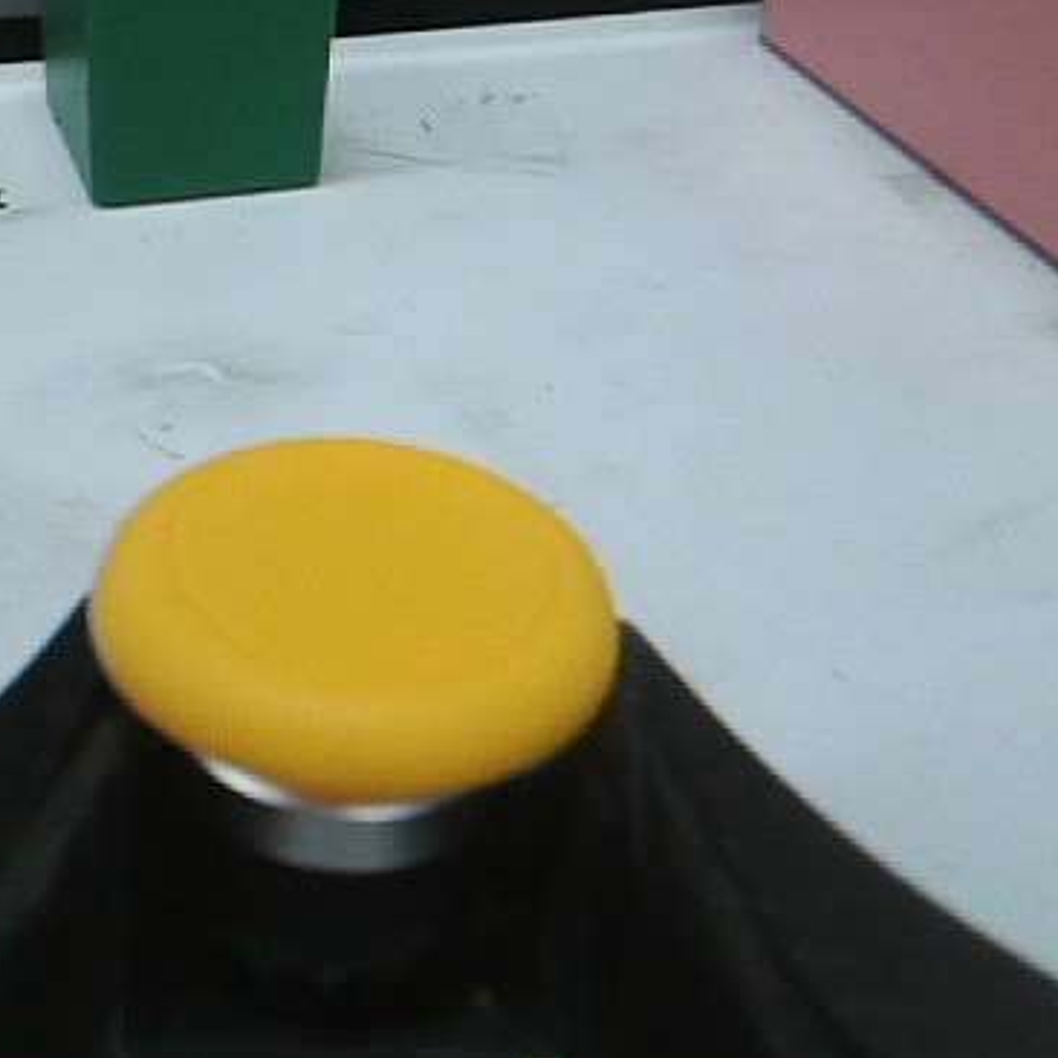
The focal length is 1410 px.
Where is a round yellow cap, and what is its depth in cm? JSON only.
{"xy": [351, 611], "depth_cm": 10.2}
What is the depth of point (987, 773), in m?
0.197
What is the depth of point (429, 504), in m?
0.113
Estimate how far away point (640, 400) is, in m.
0.254
